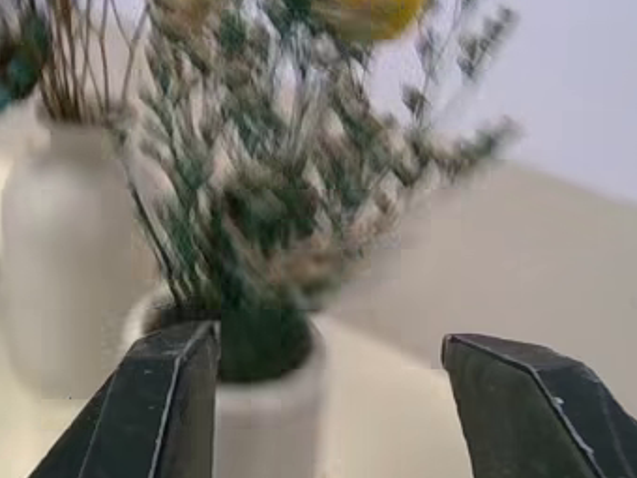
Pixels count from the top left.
Between the point at column 49, row 177 and the point at column 6, row 375, what's closest to the camera? Reply in plain English.

Between the point at column 49, row 177 and the point at column 6, row 375, the lens is nearest to the point at column 49, row 177.

Hey, which is nearer the camera, the point at column 527, row 368 or the point at column 304, row 8? Reply in plain English.

Looking at the point at column 527, row 368 and the point at column 304, row 8, what sits nearer the lens is the point at column 527, row 368.

whether the point at column 257, row 387 is farther from the viewer than the point at column 109, row 289

Nope

Depth to the point at column 274, row 383, please. Reply in plain English.

The camera is separated from the point at column 274, row 383 by 0.201 meters.

How far is the point at column 109, row 289 away from the point at column 527, row 368? Reply in plain English.

Measured point to point, the point at column 109, row 289 and the point at column 527, row 368 are 0.282 meters apart.

